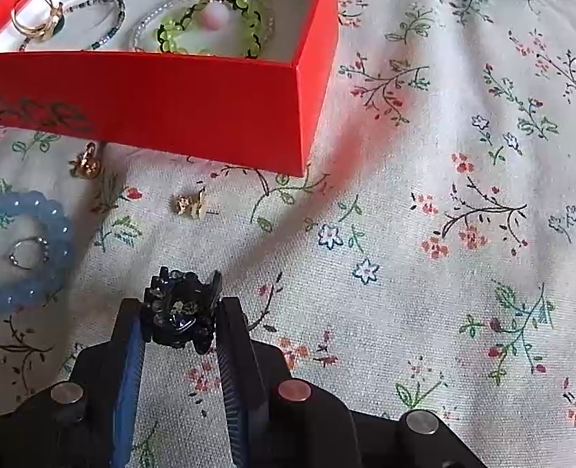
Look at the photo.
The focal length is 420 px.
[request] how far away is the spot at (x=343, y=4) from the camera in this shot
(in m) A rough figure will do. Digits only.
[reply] 0.23
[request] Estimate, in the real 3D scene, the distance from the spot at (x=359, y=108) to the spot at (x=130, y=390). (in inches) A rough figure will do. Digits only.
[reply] 6
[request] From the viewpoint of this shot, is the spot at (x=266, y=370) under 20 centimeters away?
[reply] Yes.
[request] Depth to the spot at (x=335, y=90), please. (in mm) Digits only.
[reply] 197
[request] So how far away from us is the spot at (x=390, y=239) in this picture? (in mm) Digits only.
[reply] 157
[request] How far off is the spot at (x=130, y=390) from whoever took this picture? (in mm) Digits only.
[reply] 82
